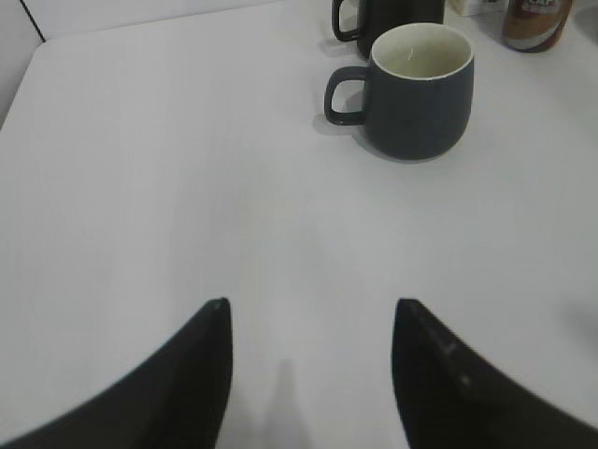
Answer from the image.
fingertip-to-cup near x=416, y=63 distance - 33.6 centimetres
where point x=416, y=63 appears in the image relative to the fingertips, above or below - above
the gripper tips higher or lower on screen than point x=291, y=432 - higher
